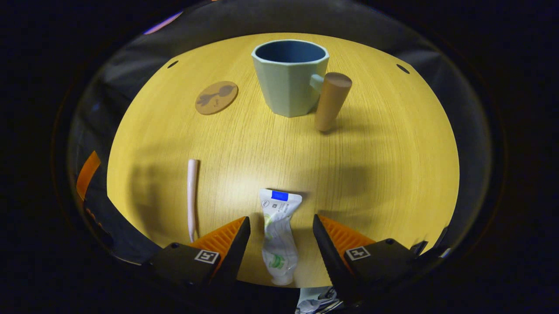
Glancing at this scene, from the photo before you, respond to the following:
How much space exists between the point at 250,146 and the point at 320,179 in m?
0.098

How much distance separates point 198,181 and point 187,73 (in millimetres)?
332

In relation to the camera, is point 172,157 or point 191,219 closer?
point 191,219

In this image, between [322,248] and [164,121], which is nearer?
[322,248]

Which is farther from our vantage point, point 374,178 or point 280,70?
point 374,178

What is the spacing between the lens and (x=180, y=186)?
0.176 meters

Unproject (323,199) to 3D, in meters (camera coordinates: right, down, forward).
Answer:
(0.051, 0.051, 0.154)

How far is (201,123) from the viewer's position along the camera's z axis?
19.4cm

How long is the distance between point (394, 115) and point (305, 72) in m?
0.188

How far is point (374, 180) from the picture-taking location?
0.151m

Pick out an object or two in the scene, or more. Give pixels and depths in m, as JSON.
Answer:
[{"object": "pale pink toothbrush", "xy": [191, 196], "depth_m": 0.163}, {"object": "yellow desktop", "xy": [371, 174], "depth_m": 0.153}, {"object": "wooden handle", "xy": [332, 100], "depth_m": 0.095}, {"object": "round brown coaster", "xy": [216, 91], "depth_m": 0.203}, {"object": "white toothpaste tube", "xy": [278, 235], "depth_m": 0.138}, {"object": "pale green cup", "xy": [289, 78], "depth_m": 0.103}]

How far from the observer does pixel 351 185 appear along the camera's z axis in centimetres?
15.3

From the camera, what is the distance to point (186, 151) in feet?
0.613

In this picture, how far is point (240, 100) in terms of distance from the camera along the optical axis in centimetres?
19.5

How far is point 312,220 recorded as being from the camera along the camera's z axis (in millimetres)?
150

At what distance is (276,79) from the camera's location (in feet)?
0.352

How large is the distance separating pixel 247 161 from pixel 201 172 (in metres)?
0.072

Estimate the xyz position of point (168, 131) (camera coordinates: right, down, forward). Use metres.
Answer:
(-0.213, -0.063, 0.201)
